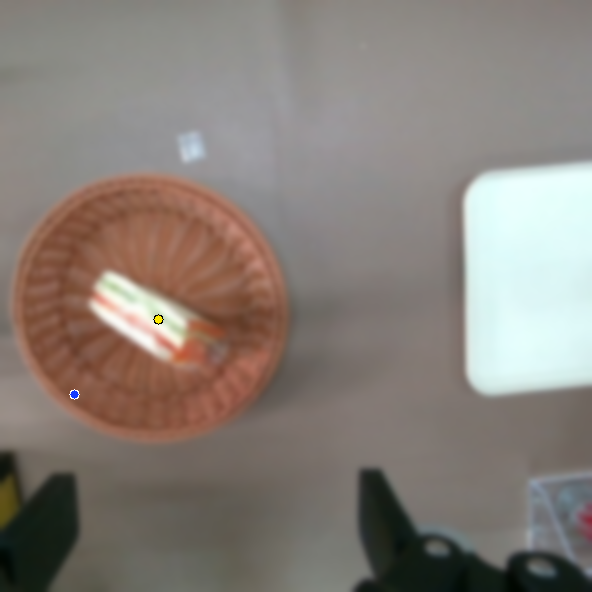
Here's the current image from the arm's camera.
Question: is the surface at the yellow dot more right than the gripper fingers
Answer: no

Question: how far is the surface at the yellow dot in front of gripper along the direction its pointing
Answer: approx. 301 mm

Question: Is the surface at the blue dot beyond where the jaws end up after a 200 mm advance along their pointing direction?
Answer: yes

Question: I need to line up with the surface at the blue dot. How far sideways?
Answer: left 185 mm

